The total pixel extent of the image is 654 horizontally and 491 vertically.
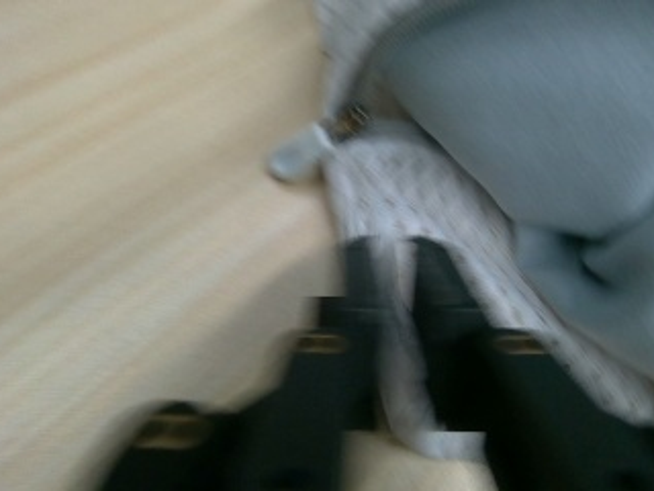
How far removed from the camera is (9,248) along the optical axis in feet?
0.374

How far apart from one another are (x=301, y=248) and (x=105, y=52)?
8.6cm

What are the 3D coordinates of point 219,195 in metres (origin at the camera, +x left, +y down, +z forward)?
(0.029, -0.014, 0.124)

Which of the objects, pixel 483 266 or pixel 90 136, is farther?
pixel 90 136

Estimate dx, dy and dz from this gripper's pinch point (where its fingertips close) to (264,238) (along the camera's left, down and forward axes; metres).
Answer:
(0.033, -0.009, 0.007)

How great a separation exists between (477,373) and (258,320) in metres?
0.061

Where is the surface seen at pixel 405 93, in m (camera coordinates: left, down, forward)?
(-0.019, -0.037, 0.107)

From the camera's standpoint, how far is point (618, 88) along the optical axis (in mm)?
95

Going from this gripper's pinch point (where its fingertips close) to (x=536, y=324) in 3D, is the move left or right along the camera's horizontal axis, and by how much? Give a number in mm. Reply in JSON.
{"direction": "right", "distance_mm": 30}

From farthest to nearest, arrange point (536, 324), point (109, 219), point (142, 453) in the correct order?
point (109, 219)
point (536, 324)
point (142, 453)

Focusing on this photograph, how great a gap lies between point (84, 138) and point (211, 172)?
0.036m

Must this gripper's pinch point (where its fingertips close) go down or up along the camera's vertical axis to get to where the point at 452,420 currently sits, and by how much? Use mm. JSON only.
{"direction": "down", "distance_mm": 22}

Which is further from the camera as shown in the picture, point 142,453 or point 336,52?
point 336,52

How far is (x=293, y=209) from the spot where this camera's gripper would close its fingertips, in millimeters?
33

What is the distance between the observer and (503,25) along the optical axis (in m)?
0.107

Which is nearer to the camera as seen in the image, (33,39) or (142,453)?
(142,453)

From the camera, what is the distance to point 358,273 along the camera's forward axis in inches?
3.37

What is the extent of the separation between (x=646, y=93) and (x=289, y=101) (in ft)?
0.305

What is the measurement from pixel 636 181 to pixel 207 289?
110 mm

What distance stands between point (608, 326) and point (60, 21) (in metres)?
0.172

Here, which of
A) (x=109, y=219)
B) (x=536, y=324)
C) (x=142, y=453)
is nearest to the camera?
(x=142, y=453)

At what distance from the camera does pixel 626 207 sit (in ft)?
0.314

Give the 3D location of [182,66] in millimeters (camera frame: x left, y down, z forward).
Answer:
(44, -55, 138)

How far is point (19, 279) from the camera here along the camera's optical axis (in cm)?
11.1

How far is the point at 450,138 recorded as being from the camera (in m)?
0.106

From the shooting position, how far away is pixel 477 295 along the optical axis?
0.079 m

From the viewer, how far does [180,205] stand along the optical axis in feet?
0.400
